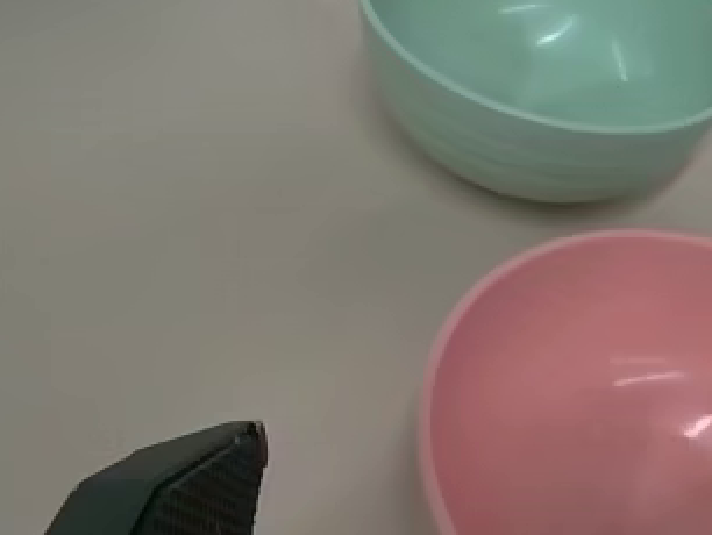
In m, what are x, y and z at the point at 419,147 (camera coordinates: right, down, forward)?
(0.022, -0.039, 0.306)

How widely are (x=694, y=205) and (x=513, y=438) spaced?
14.2cm

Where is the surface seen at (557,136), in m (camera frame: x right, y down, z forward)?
(0.059, -0.039, 0.269)

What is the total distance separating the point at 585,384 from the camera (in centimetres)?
24.7

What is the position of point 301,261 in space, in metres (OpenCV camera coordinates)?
(-0.016, -0.001, 0.288)

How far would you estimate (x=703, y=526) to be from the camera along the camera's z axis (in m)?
0.228

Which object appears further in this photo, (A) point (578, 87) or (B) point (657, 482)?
(A) point (578, 87)

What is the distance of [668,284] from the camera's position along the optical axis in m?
0.243

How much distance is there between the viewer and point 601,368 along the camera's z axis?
0.248m

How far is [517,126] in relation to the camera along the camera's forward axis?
269 millimetres

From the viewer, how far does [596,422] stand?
0.799 ft

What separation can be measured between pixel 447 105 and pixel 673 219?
0.101 metres

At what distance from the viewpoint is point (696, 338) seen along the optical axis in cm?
24.7

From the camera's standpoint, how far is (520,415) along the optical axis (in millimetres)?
235

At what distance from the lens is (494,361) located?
229mm

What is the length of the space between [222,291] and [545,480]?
110mm

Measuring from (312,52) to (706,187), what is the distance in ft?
0.517

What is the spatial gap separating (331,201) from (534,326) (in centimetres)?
9.6

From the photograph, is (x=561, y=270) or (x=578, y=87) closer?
(x=561, y=270)

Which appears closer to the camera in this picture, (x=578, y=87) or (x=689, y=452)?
(x=689, y=452)

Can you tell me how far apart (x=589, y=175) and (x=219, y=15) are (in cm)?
16.7
